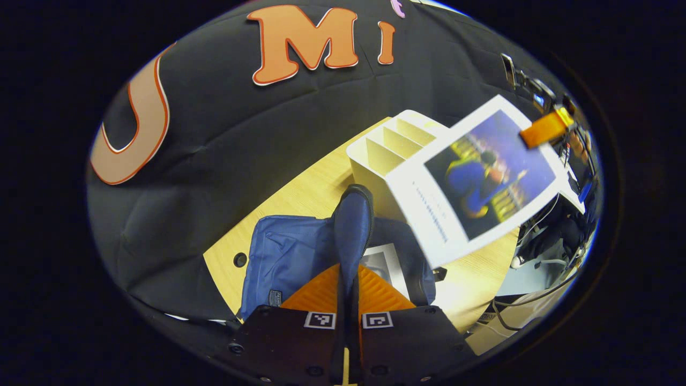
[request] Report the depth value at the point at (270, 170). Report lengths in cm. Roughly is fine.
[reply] ~53 cm.
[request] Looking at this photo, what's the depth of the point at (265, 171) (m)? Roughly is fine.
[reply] ~0.51 m.
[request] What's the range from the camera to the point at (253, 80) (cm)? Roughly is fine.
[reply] ~27 cm.
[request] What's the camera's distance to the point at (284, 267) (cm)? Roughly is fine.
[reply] ~33 cm.
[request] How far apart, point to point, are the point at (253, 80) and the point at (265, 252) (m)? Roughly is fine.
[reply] ~0.46 m.
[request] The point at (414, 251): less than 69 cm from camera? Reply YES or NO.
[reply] YES.
